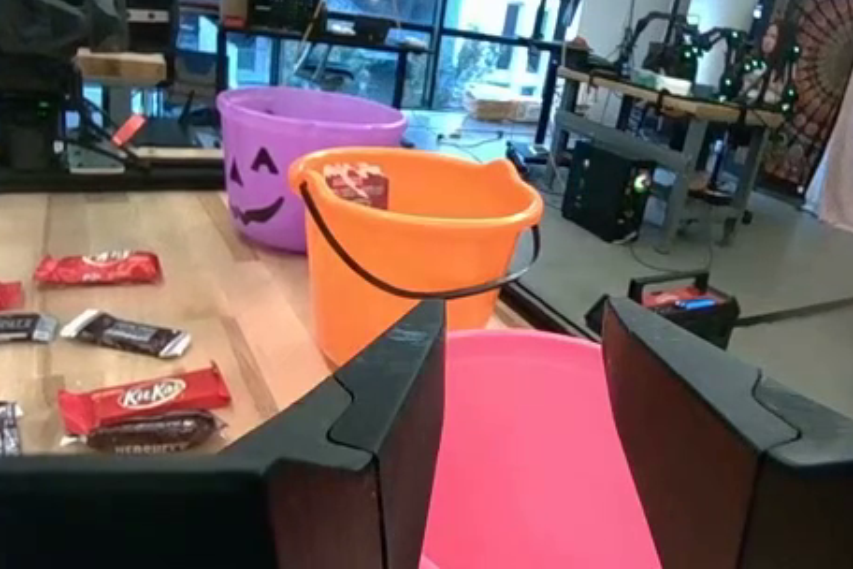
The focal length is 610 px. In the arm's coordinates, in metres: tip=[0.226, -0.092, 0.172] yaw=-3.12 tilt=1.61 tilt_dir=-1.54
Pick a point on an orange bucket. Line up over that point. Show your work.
Orange bucket: at (423, 249)
Spot straight below the gripper: below the picture
Offset right in the picture ≈ -0.031 m
Offset up in the picture ≈ 0.221 m
Picture right, in the arm's axes = (cos(yaw), sin(yaw)) = (cos(-3.12), sin(-3.12)) = (-1.000, -0.022)
Picture up, in the arm's axes = (-sin(yaw), cos(yaw)) = (0.022, -1.000)
Move = offset right · picture right + offset up · picture up = -0.031 · (-1.000, -0.022) + 0.221 · (0.022, -1.000) = (0.036, -0.220) m
Goal = tip + move = (0.226, -0.092) + (0.036, -0.220) = (0.262, -0.312) m
Distance to move = √(0.036² + (-0.220)²) = 0.223 m
Lined up to begin with (within 0.02 m)? 0.223 ≥ 0.02, so no
